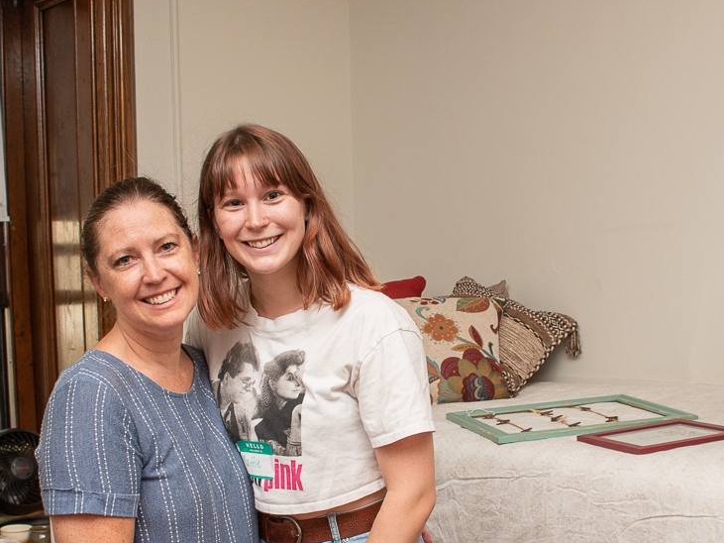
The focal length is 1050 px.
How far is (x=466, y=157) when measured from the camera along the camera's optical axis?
139 inches

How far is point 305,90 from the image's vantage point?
12.6ft

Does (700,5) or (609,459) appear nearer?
(609,459)

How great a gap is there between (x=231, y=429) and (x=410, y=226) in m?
2.24

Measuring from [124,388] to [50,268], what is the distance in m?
2.13

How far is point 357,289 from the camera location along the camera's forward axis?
1579mm

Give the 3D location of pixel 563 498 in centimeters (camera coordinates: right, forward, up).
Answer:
(43, 221, -48)

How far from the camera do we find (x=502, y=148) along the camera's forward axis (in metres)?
3.41

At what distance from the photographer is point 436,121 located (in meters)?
3.65

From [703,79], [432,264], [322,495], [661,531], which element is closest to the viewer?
[322,495]

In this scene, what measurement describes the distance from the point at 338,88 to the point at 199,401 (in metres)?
2.54

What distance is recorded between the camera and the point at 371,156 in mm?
3913

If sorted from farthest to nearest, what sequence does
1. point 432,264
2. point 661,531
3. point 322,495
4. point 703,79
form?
point 432,264
point 703,79
point 661,531
point 322,495

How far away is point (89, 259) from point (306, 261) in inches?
12.4

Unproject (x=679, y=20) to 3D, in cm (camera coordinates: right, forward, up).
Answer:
(87, 293, 68)

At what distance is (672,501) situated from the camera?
6.62 feet

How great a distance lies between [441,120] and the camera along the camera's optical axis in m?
3.63

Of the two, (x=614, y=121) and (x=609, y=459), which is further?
(x=614, y=121)

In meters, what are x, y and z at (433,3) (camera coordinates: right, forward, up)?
(0.24, 3.65, 0.91)

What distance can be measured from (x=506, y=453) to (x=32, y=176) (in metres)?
1.96

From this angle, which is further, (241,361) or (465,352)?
(465,352)

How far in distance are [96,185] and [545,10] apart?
1481 mm

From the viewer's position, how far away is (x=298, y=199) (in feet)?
5.07
